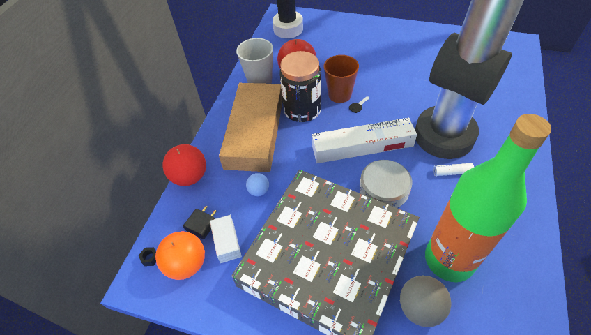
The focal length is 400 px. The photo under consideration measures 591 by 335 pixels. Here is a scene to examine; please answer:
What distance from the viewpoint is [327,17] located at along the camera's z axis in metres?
1.005

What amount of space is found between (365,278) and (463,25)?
388mm

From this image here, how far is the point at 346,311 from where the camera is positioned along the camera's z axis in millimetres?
529

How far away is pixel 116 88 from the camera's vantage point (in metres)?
1.025

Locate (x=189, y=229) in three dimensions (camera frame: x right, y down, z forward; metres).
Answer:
(-0.174, 0.102, 0.651)

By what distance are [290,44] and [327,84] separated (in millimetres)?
120

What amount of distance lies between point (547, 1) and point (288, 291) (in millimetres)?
2184

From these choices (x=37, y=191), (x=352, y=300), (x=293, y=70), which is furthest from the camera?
(x=37, y=191)

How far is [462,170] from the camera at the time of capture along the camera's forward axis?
27.15 inches

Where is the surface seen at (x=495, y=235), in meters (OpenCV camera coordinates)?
(0.236, 0.080, 0.469)

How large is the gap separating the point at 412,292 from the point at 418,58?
563 millimetres

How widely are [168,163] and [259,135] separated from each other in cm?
16.7

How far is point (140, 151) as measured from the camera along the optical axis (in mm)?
1180

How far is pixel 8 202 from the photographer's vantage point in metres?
0.789

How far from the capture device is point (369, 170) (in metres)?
0.676

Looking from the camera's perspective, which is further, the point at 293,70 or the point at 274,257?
the point at 293,70

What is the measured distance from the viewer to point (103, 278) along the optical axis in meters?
1.129

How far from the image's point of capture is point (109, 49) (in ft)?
3.202

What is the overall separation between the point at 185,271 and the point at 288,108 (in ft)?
1.185

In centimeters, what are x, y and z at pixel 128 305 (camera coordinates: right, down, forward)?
(-25.0, 20.6, 59.7)

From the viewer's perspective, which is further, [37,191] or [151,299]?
[37,191]

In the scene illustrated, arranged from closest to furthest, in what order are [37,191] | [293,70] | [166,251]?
[166,251] → [293,70] → [37,191]
